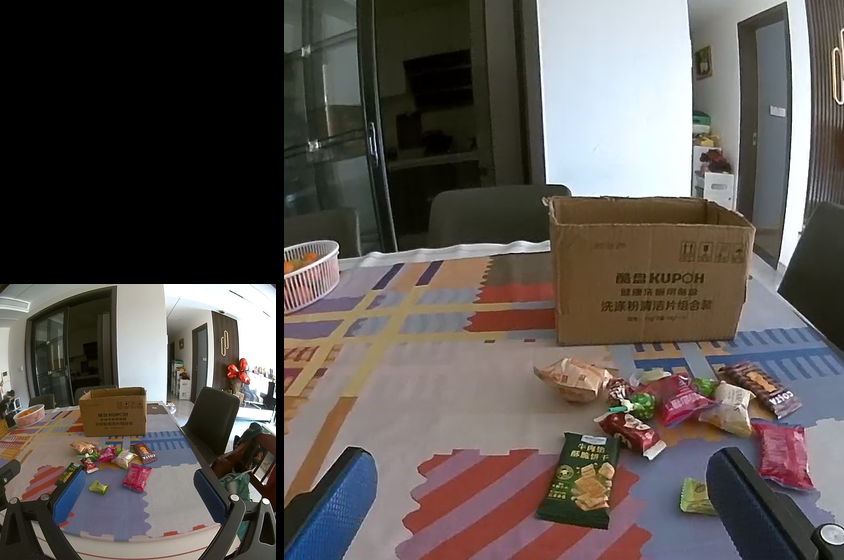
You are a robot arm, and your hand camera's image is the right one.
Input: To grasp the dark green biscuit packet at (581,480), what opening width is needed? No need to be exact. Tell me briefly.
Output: Just about 5 centimetres.
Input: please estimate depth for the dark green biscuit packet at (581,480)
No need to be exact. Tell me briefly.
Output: Looks like 29 centimetres.
